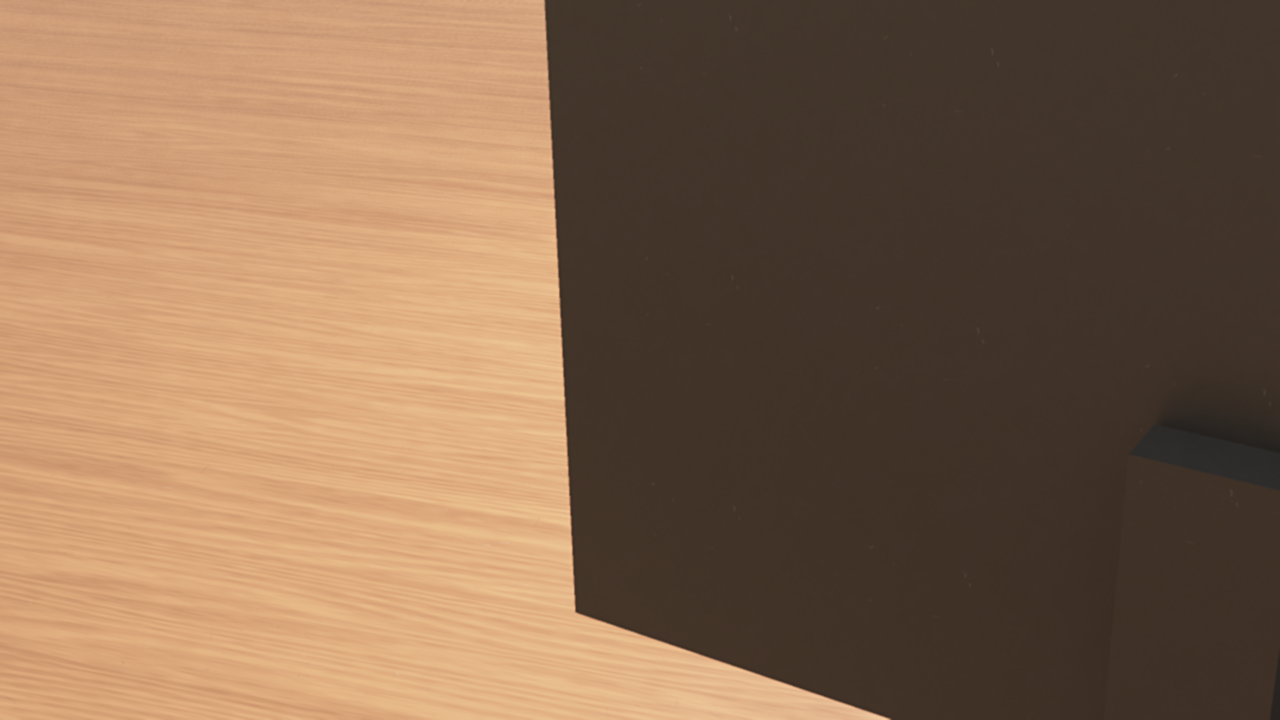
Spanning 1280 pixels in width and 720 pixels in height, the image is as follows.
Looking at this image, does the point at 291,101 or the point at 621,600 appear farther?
the point at 291,101

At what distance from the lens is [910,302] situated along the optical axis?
0.656 meters

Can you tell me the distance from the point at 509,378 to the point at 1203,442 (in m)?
0.770

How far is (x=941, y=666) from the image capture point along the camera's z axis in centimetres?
70.9

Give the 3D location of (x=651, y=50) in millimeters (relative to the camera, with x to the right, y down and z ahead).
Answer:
(4, -114, 678)

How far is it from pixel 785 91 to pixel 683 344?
0.384ft

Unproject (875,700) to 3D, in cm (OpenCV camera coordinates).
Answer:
(9.4, 13.5, 73.4)

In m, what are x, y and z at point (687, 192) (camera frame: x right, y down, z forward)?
(0.018, -0.063, 0.693)

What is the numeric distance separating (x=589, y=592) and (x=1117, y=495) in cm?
25.3

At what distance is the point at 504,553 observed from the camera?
1102 millimetres

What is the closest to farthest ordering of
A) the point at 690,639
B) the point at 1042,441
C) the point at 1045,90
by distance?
the point at 1045,90
the point at 1042,441
the point at 690,639

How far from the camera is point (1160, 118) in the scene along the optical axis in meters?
0.581

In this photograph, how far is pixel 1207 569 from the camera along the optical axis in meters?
0.600

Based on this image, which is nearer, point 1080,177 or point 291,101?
point 1080,177

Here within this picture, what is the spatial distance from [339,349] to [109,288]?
246mm

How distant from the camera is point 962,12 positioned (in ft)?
1.983

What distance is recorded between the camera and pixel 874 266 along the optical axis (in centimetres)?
65.9

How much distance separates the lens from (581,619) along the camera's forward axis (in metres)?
1.034

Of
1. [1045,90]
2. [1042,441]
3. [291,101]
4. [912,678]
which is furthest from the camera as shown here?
[291,101]

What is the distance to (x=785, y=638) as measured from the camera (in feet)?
2.454

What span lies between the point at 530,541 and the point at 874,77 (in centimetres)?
54.5

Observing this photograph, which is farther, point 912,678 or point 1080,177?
point 912,678

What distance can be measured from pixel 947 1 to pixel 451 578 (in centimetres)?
57.2
